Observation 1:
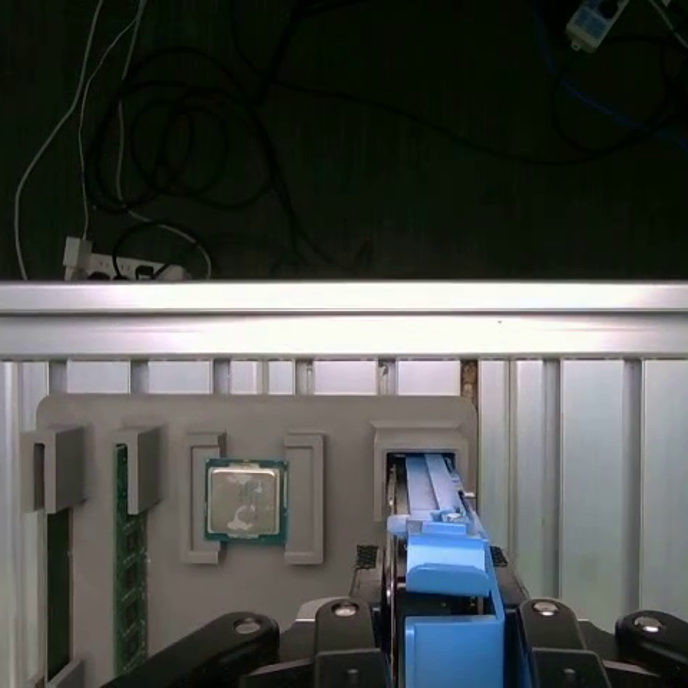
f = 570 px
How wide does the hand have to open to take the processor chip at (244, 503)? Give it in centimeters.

3.6

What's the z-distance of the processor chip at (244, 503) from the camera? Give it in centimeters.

25.4

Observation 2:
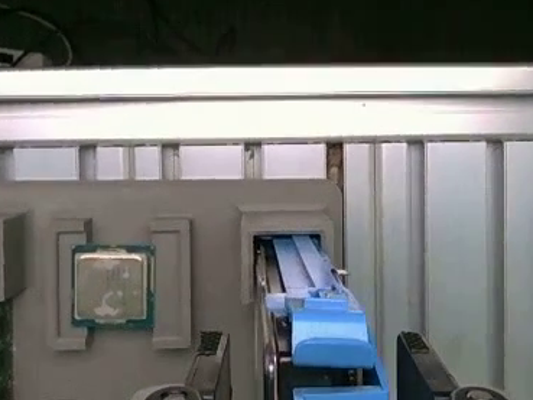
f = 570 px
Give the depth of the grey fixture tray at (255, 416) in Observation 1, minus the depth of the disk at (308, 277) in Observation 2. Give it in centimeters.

8.6

